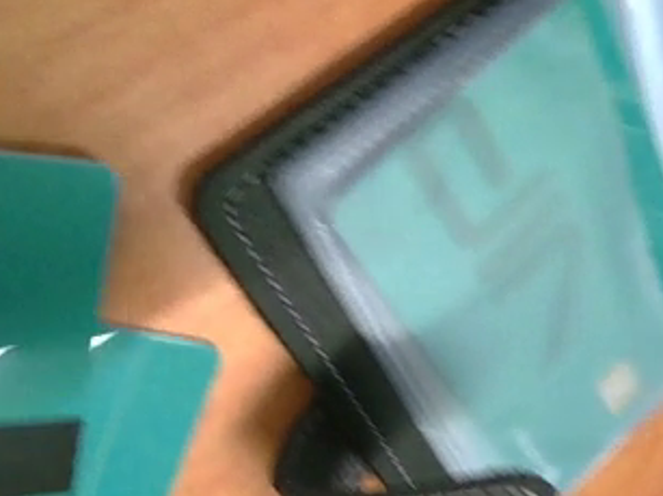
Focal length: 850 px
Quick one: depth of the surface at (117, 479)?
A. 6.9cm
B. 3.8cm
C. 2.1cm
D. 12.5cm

D

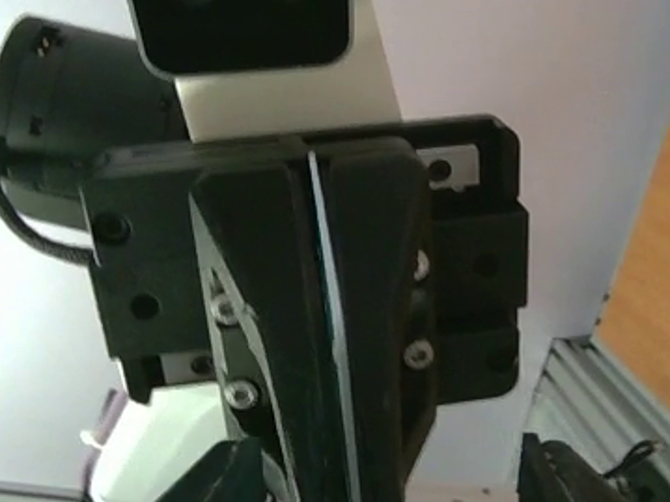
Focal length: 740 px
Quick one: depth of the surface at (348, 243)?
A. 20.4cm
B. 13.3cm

B

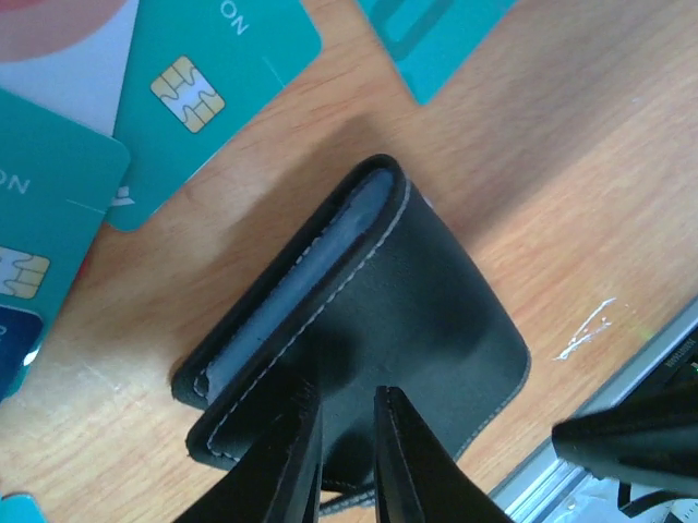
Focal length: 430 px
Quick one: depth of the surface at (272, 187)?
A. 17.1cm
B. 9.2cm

B

